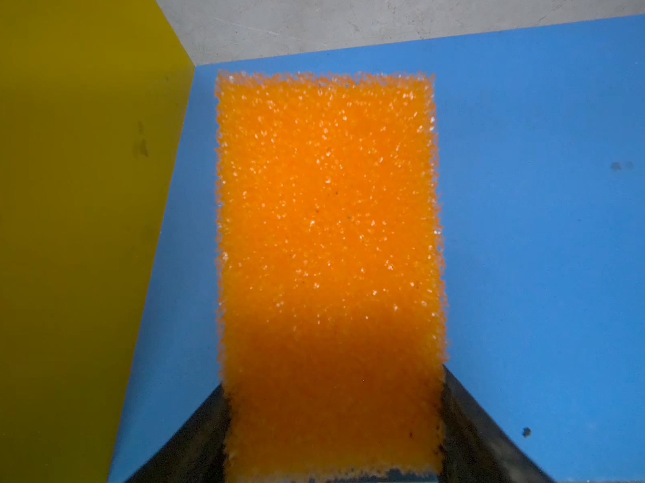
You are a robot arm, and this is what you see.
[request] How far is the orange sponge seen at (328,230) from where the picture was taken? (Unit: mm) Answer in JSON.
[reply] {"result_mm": 73}
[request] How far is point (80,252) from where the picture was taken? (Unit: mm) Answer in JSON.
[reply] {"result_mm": 98}
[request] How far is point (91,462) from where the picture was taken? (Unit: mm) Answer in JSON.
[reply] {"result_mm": 99}
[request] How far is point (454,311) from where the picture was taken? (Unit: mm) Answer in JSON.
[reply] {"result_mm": 106}
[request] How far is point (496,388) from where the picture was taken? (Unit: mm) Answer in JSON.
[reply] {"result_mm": 96}
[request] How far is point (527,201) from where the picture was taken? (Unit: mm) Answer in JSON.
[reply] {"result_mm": 116}
